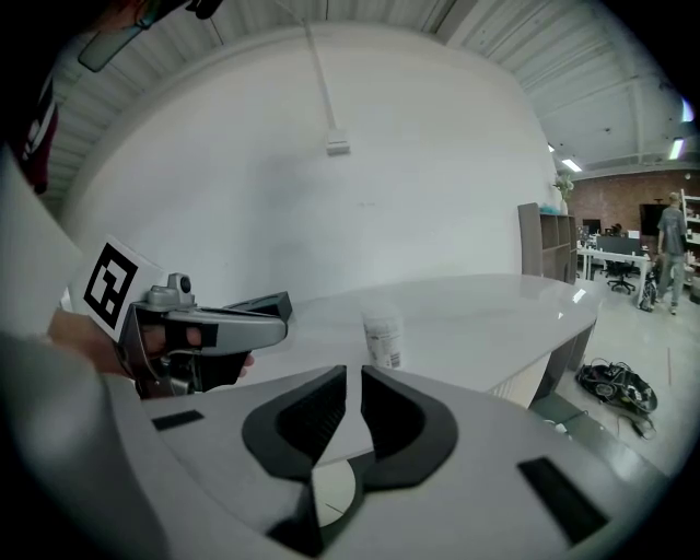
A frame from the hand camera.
distance camera point (x=457, y=203)
(Unit: mm) Number only. -> 611
Tell me the distance from the camera to point (x=278, y=273). (Unit: mm) Number only. -> 580
I need to know which of point (x=446, y=287) and point (x=237, y=295) is farther from the camera. -> point (x=237, y=295)
Quick one: depth of point (x=321, y=138), in mm? Number only. -> 509
What is the direct line distance between point (x=353, y=347) and point (x=350, y=243), in mm? Number only. -> 405
need distance point (x=278, y=273) to point (x=446, y=287)
(Unit: mm) Number only. -> 581
Point (x=353, y=347) — depth, in mm? Number only. -> 276
